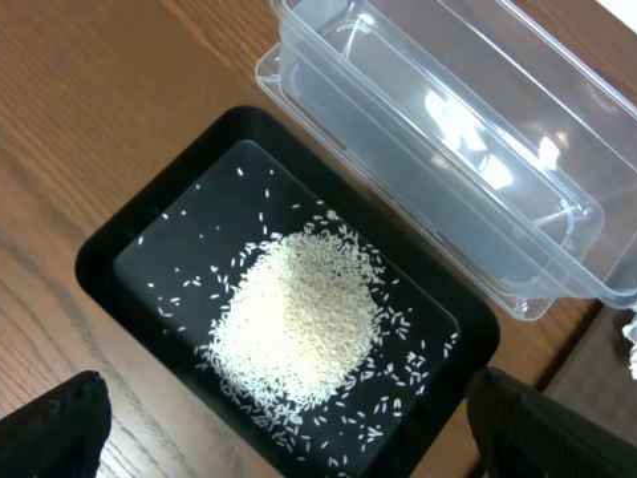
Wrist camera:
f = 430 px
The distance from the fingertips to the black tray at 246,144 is 29.8 cm.
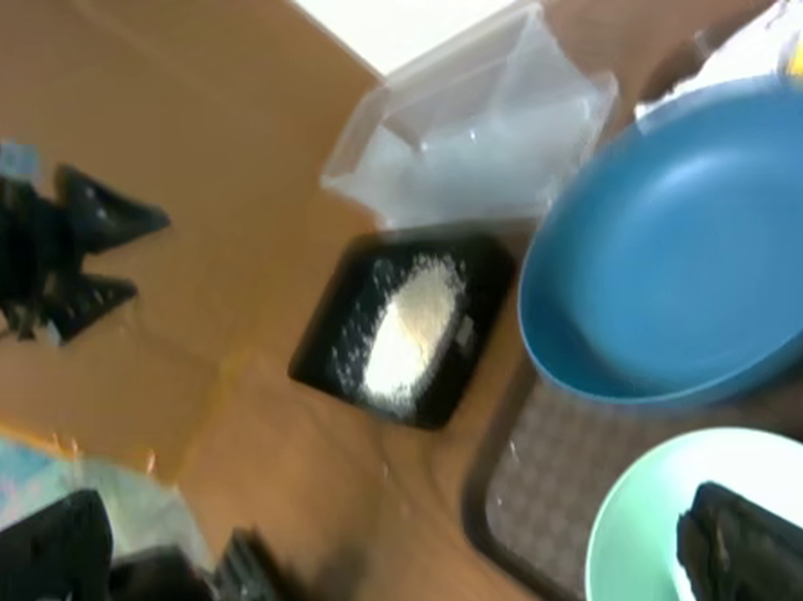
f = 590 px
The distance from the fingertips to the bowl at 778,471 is 22.0 cm.
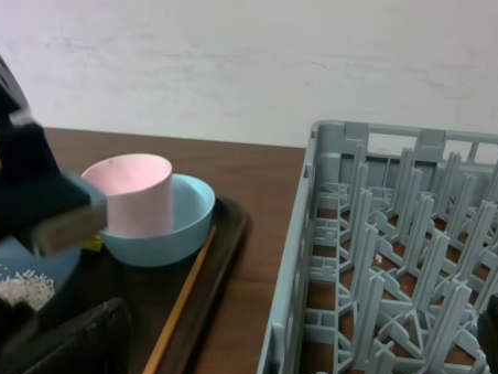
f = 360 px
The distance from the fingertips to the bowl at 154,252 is 26.7 cm.
